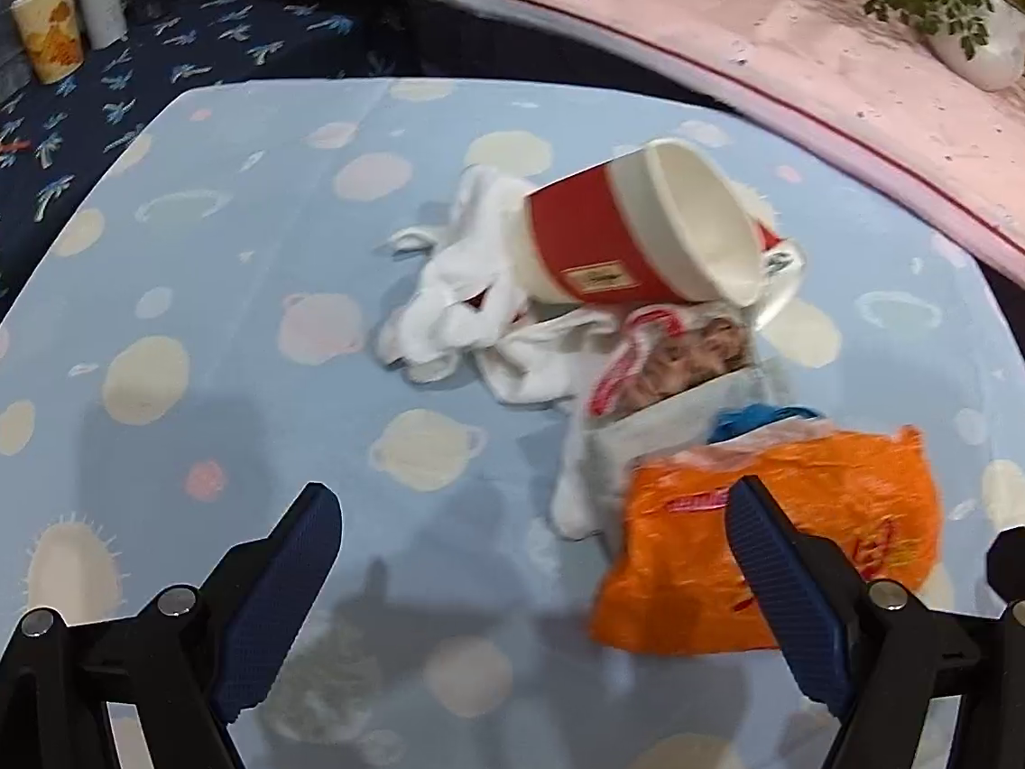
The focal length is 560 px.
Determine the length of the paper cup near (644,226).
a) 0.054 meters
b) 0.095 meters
b
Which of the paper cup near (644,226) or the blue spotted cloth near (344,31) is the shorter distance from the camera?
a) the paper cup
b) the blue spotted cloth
a
